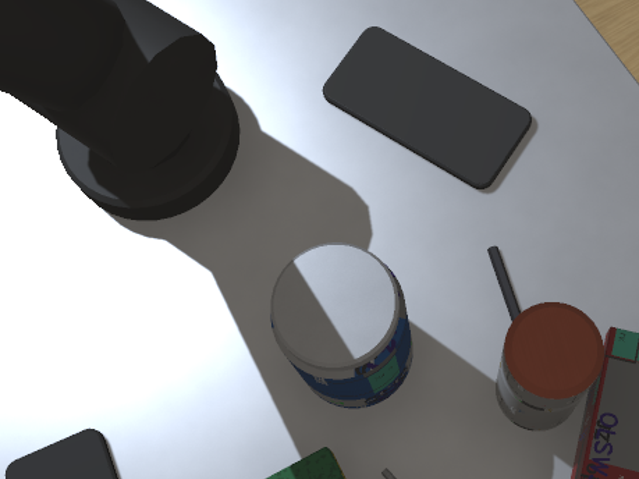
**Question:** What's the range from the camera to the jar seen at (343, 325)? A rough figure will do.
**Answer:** ~56 cm.

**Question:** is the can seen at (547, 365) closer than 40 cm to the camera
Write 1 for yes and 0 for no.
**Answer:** 0

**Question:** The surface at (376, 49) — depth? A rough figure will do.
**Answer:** ~75 cm.

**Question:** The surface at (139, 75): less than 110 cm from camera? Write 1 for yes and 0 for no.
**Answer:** 1

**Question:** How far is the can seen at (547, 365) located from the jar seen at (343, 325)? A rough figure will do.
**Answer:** ~11 cm.

